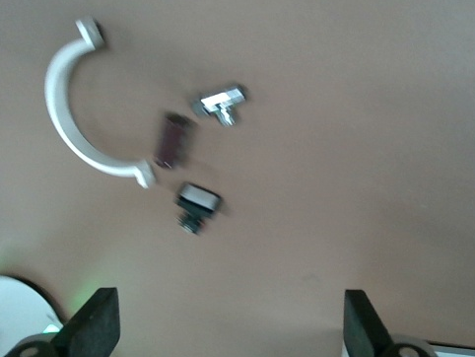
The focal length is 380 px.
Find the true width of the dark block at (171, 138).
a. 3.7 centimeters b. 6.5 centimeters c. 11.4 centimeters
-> a.
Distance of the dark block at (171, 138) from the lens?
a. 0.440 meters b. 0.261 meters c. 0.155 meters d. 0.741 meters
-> a.
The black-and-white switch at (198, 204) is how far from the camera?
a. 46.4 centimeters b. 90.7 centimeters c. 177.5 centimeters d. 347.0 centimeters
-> a.
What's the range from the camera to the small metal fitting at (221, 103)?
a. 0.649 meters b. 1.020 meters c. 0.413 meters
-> c.
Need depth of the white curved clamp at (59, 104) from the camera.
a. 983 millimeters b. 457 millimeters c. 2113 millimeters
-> b.
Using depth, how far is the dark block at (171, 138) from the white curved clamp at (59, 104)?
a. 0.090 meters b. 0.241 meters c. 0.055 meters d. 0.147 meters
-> d.
